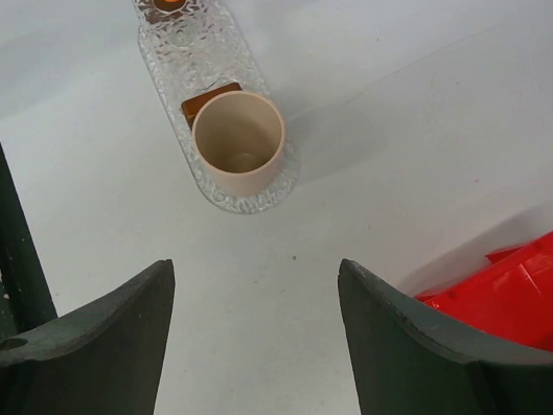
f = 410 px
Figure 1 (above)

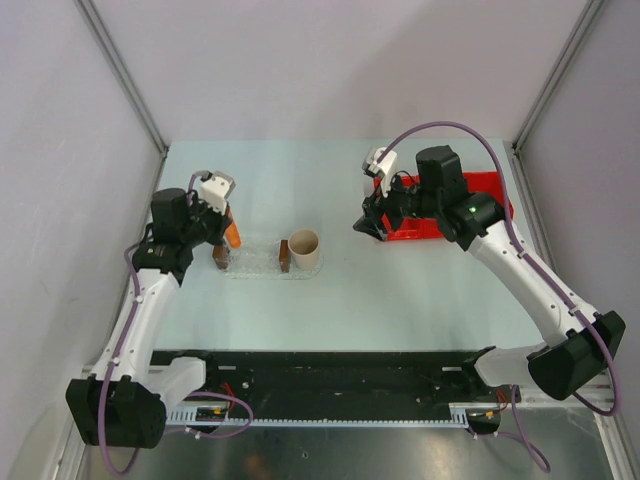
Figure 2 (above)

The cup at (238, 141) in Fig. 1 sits 423 millimeters from the camera.
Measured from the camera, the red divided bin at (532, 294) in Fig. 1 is 422 millimeters away.
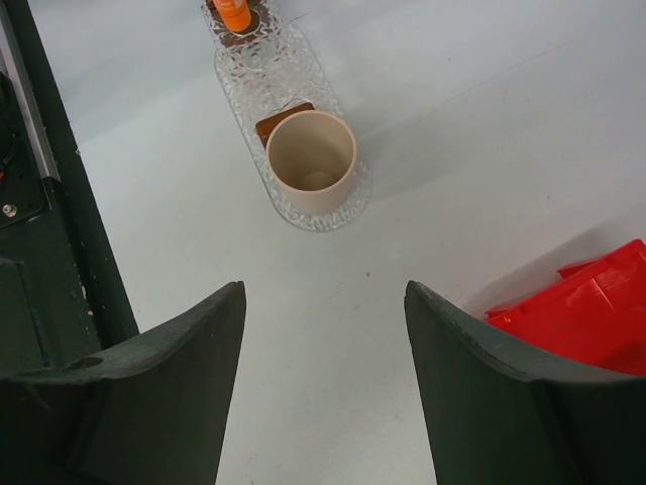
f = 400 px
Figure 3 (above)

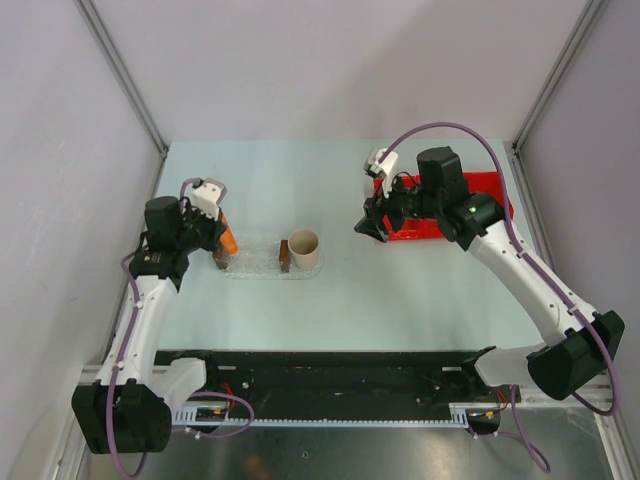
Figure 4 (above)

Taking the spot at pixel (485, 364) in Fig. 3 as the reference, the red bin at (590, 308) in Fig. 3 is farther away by 328 millimeters.
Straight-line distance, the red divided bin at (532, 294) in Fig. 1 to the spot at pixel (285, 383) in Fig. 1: 267 millimeters.
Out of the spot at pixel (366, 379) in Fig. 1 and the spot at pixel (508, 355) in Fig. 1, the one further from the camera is the spot at pixel (366, 379) in Fig. 1.
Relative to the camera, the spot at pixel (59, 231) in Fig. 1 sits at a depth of 428 millimeters.
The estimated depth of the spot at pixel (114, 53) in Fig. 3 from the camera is 496 millimeters.
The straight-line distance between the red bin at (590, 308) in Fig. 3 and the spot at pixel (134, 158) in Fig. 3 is 529 millimeters.
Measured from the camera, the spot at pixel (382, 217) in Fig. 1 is 442 millimeters away.
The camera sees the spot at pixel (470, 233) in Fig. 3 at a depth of 428 millimeters.
